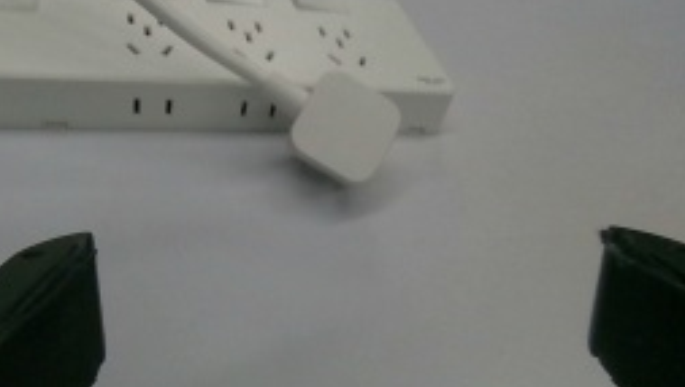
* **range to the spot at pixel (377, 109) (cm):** 22.7
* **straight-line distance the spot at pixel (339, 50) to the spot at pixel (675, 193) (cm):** 18.6
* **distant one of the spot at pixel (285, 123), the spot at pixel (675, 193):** spot at pixel (675, 193)
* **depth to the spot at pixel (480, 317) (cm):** 21.6
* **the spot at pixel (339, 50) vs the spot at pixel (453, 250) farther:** spot at pixel (339, 50)
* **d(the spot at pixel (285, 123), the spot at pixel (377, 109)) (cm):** 4.9
